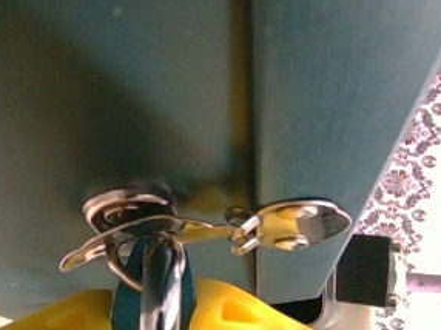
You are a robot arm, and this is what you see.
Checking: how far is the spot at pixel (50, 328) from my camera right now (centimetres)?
7.7 cm
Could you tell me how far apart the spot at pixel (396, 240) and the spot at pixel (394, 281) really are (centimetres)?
51.8 cm
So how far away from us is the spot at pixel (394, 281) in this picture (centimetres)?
21.0 cm
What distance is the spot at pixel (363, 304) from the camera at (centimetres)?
20.8 cm
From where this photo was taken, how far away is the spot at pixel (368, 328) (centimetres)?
20.8 cm
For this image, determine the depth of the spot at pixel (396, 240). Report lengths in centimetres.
70.8 cm
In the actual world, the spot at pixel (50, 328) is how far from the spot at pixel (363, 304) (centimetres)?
14.8 cm
